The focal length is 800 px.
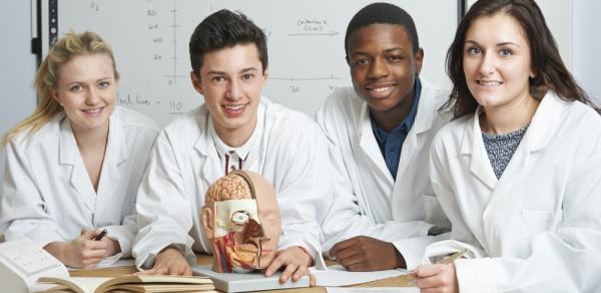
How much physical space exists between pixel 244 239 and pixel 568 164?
75 centimetres

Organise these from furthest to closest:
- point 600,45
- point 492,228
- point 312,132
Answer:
point 600,45 → point 312,132 → point 492,228

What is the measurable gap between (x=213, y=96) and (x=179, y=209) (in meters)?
0.32

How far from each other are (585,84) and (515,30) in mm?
1553

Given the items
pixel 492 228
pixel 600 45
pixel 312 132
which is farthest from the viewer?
pixel 600 45

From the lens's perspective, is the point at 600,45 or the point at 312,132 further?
the point at 600,45

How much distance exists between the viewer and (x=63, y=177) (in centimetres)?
239

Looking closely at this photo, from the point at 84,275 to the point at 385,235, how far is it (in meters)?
0.82

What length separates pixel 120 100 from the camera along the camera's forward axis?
344cm

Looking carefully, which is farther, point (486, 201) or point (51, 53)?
point (51, 53)

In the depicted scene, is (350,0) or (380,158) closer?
(380,158)

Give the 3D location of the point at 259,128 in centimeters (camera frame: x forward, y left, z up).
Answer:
(226, 11, 5)

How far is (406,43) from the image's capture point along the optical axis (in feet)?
7.66

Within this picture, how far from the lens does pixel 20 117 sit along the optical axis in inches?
140

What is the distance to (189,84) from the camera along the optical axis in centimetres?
341

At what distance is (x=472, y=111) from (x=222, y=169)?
696 mm

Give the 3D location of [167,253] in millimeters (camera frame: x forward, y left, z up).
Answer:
(1991, 330, -266)

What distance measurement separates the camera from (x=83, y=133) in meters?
2.44

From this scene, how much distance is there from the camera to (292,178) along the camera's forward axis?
2.18m

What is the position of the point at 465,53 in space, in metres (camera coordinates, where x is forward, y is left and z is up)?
(1.96, -0.40, 0.23)

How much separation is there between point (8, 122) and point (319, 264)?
6.82 feet

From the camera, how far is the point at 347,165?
7.88 ft

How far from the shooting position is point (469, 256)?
75.2 inches
